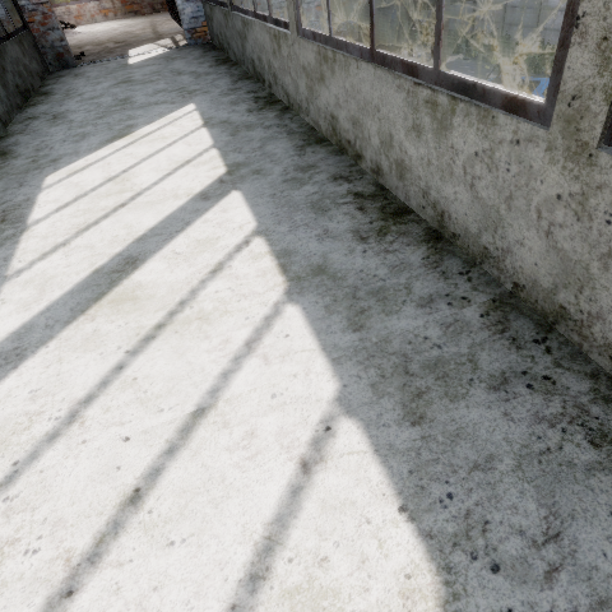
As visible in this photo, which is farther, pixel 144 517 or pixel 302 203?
pixel 302 203

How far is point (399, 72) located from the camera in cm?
226

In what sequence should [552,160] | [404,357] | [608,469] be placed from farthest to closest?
[404,357] → [552,160] → [608,469]

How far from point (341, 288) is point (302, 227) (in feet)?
2.22

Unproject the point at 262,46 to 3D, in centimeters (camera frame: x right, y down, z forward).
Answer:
(-55, -327, 485)

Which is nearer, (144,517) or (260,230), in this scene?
(144,517)

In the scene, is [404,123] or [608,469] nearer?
[608,469]

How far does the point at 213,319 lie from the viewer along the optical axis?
2.13 meters

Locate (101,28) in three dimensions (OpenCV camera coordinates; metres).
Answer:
(-7.22, -9.81, 13.68)

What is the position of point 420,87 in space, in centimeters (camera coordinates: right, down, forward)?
(62, -119, 209)

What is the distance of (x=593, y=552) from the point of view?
1.22m

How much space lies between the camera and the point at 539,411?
60.5 inches

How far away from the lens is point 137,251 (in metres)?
2.69

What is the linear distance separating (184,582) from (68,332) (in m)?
1.43

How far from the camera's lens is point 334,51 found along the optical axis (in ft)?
9.62

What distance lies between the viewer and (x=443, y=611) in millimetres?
1179

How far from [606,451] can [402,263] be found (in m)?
1.22

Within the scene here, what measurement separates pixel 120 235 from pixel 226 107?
9.18 ft

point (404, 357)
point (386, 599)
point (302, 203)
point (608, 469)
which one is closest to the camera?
point (386, 599)

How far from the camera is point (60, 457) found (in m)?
1.68

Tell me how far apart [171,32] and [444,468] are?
1307 centimetres

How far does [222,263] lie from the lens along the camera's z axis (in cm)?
248

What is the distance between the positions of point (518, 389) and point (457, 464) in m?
0.41
